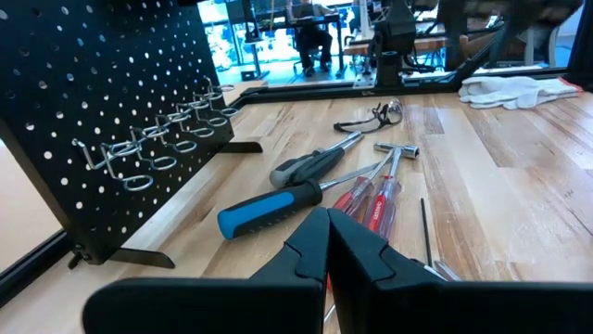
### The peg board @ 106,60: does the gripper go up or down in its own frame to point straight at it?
You'd move up.

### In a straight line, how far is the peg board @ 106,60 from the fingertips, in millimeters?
About 306 mm from the peg board @ 106,60.

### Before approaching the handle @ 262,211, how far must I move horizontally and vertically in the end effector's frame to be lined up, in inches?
The gripper should go 2.0 in left and 4.0 in down.

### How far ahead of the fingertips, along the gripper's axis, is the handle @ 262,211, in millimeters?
It's 199 mm.

